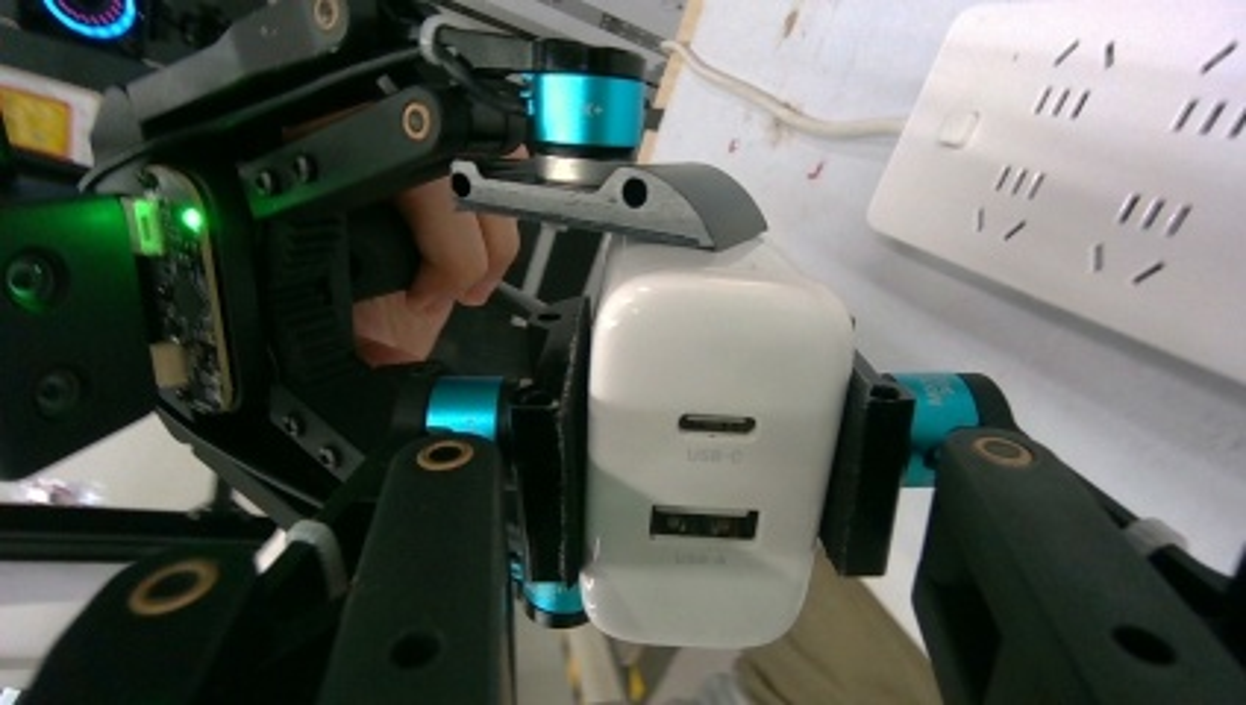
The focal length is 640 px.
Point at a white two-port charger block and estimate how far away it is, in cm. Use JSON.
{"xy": [721, 374], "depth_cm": 7.9}
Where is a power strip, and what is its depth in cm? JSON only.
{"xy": [1065, 174], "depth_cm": 18.8}
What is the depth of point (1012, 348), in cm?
22.3
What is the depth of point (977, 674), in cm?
6.5
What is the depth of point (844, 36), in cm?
33.7
